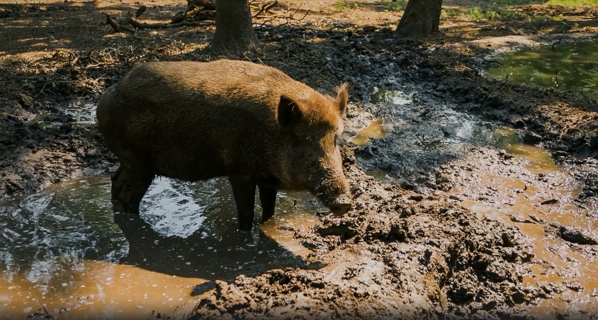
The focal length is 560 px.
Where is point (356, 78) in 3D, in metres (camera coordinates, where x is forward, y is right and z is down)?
(10.70, 1.11, -1.56)

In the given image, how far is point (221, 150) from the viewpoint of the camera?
16.8 feet

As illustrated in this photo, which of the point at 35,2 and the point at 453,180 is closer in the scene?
the point at 453,180

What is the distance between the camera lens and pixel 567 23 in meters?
17.7

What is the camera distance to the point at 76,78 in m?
9.13

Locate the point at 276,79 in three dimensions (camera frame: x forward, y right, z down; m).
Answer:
(5.25, -0.21, -0.76)

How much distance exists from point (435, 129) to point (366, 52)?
4493 millimetres

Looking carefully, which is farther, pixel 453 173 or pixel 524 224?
pixel 453 173

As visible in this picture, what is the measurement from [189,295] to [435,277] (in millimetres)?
1829

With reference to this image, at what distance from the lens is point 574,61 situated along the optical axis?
504 inches

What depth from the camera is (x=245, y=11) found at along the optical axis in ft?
36.3

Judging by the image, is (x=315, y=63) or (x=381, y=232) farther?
(x=315, y=63)

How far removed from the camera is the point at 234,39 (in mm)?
11062

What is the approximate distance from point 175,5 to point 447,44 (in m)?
9.82

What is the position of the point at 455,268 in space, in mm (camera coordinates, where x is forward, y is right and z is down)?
(4383, 1231, 853)

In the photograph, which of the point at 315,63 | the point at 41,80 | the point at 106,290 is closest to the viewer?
the point at 106,290

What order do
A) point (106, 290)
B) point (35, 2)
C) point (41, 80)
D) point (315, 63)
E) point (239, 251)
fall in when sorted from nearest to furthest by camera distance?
point (106, 290) < point (239, 251) < point (41, 80) < point (315, 63) < point (35, 2)

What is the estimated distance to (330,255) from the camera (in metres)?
4.52

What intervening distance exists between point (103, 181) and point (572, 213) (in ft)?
16.7

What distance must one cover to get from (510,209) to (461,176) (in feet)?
3.29

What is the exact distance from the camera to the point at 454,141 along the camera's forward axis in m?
7.79

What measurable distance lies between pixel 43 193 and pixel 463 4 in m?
19.9

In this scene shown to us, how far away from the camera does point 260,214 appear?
19.0ft
